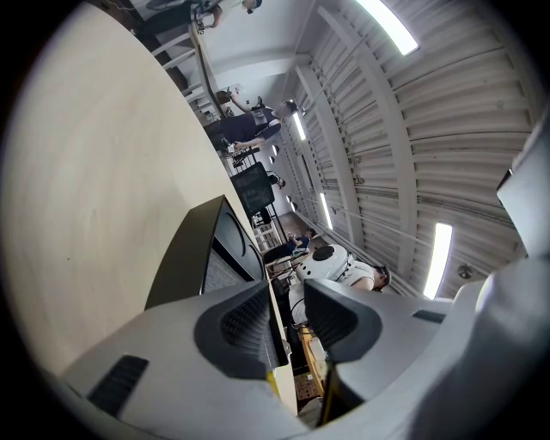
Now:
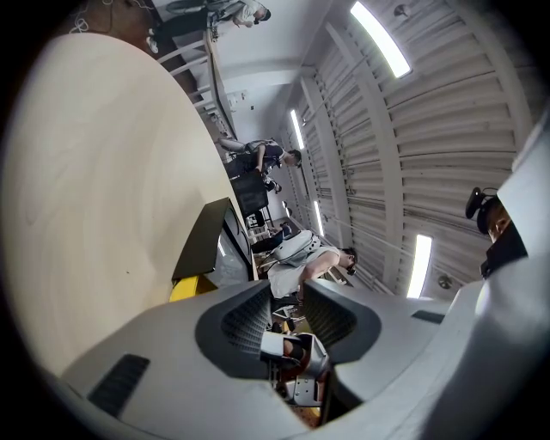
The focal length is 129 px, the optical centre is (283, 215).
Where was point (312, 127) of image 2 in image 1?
[312, 116]
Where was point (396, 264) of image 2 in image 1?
[411, 254]
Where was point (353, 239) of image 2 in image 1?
[364, 230]
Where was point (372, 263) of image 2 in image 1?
[385, 254]
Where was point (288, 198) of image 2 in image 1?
[292, 192]
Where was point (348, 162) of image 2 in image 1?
[354, 150]
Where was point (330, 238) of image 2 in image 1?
[339, 231]
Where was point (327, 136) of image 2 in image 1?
[330, 124]
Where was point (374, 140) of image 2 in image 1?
[380, 124]
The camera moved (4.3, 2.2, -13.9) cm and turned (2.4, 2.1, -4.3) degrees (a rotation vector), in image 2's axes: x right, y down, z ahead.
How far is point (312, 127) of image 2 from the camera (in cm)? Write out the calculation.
Match in image 1: (312, 116)
Lens distortion: too large to triangulate
Estimated depth: about 314.6 cm
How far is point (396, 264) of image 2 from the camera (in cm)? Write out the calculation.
Match in image 1: (411, 254)
Lens distortion: too large to triangulate
Estimated depth: about 190.7 cm
